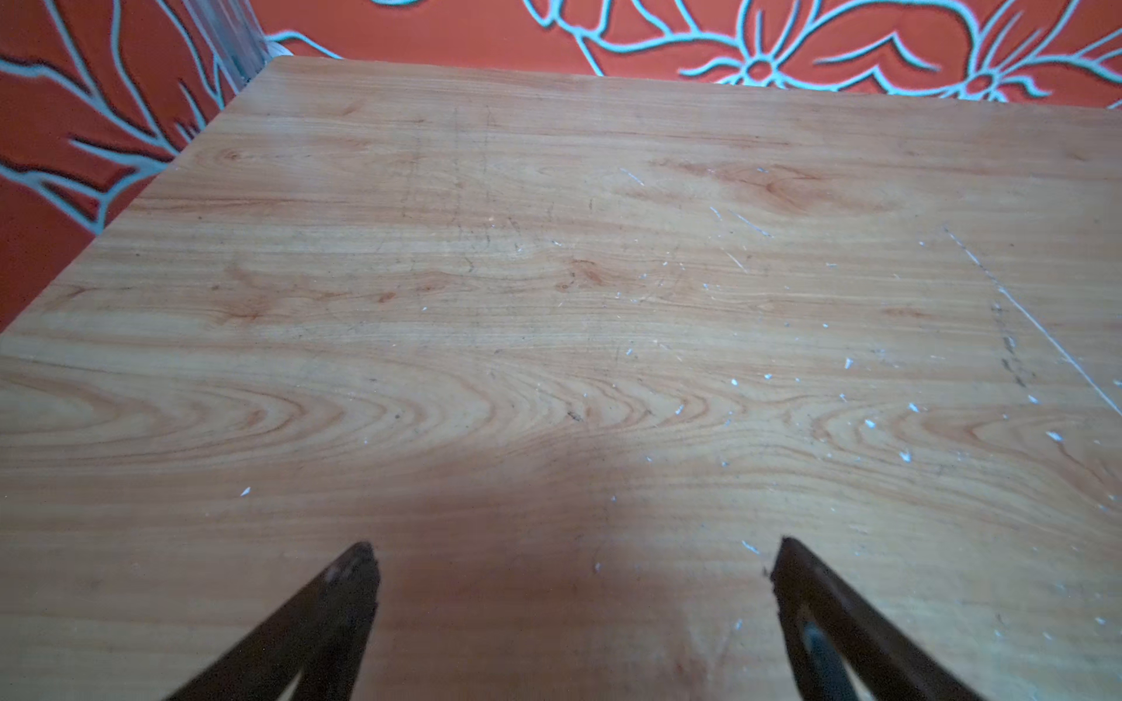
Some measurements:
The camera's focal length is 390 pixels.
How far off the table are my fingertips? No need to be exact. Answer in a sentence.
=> To bring its tips level with the table, the hand must descend 62 millimeters.
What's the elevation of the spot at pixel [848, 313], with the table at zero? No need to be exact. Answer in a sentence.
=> The spot at pixel [848, 313] is 0 millimeters above the table.
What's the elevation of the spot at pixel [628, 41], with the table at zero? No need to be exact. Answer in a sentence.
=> Measured up from the table, the spot at pixel [628, 41] is at 17 millimeters.
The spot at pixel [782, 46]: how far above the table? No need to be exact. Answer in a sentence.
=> Measured up from the table, the spot at pixel [782, 46] is at 21 millimeters.
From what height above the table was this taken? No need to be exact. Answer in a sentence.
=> The camera is 168 millimeters above the table.
